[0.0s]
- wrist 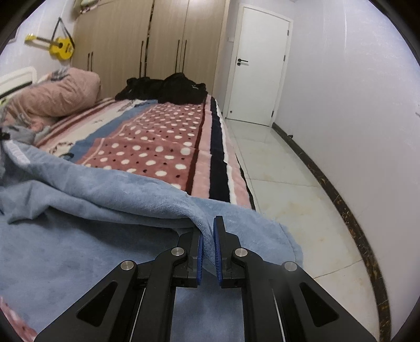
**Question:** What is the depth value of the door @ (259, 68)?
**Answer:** 6.5 ft

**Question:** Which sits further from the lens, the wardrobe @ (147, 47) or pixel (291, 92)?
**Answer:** pixel (291, 92)

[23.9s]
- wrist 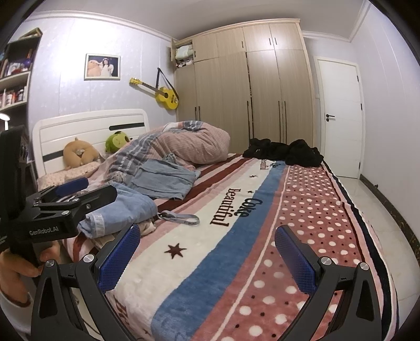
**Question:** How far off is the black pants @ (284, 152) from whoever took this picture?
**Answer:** 3.5 ft

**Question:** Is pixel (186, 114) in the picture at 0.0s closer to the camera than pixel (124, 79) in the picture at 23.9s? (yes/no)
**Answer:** yes

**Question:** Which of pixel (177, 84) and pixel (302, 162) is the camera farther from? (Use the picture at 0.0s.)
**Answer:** pixel (302, 162)

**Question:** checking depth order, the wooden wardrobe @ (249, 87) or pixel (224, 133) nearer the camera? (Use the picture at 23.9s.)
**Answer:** pixel (224, 133)

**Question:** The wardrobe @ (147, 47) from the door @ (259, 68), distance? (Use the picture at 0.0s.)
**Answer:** 5.4 ft

